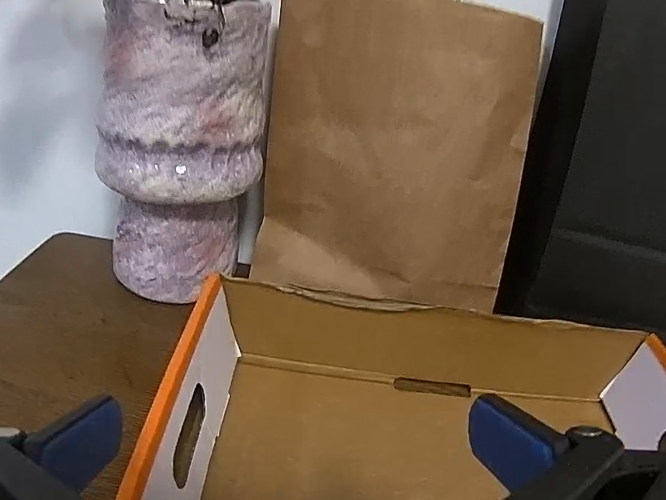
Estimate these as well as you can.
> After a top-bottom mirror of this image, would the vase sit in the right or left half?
left
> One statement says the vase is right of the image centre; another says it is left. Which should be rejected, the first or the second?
the first
